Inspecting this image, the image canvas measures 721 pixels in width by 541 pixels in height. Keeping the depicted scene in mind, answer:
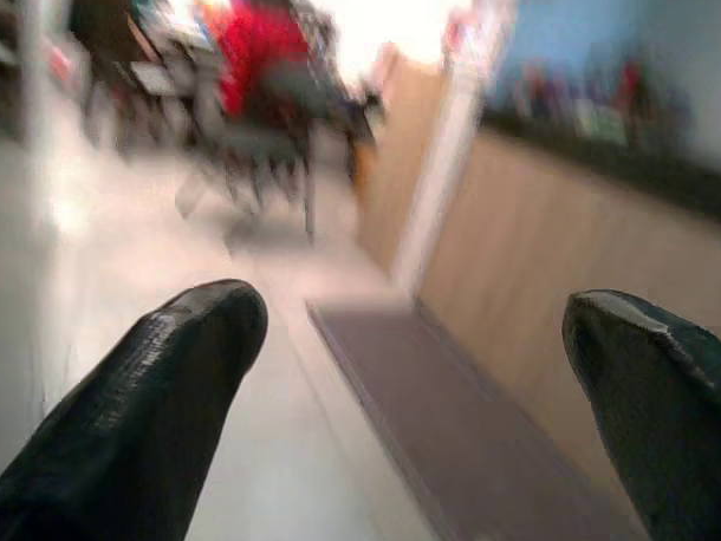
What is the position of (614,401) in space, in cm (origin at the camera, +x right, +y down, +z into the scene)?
(4.5, 2.3, 8.5)

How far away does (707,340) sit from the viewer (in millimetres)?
73

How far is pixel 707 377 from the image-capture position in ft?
0.216

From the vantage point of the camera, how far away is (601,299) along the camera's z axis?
0.301 feet

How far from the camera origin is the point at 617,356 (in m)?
0.084

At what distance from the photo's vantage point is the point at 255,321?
0.103m

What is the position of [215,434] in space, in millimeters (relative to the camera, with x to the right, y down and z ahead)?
(-26, 29, 87)

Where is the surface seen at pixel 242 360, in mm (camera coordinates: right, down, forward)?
(-24, 18, 97)

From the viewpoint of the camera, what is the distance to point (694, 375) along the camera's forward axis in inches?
2.63

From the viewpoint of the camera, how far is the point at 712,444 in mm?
65

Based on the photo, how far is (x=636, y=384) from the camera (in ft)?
0.257

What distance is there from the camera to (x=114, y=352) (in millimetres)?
71
